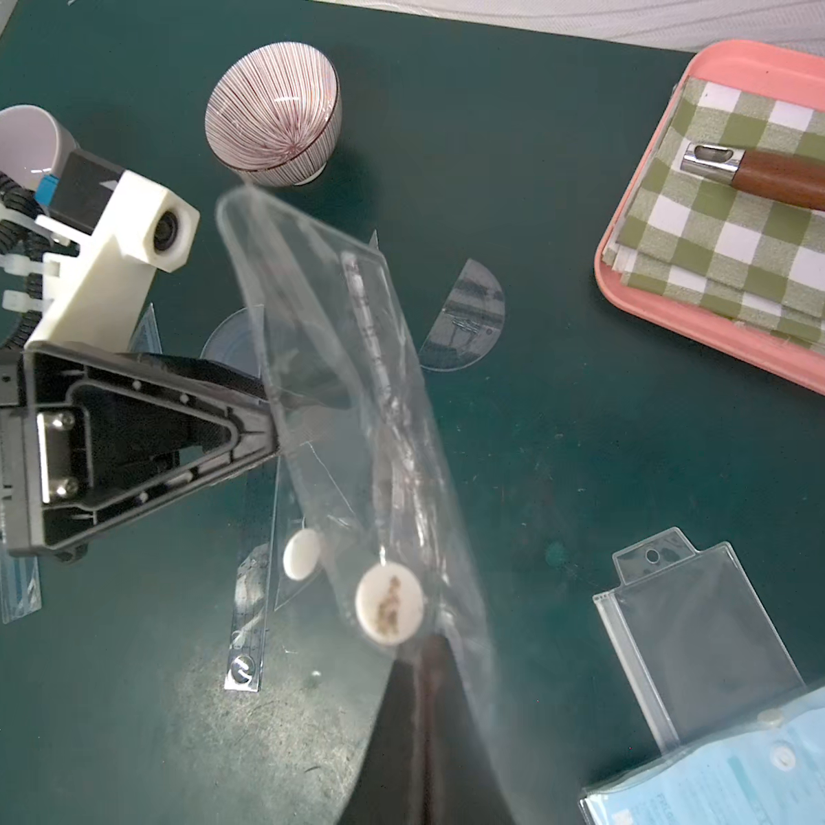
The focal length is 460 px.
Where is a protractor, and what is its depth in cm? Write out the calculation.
Pixel: (463, 320)
Edge pixels: (443, 372), (494, 277)
Size in pixels = √((494 - 443)² + (372 - 277)²) = 108 px
Actual size ≈ 8.0 cm
Depth = focal length × actual size / size in pixels = 460 × 8.0 / 108 = 34.1 cm
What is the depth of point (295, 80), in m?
0.39
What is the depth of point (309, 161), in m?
0.36
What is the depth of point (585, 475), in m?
0.31
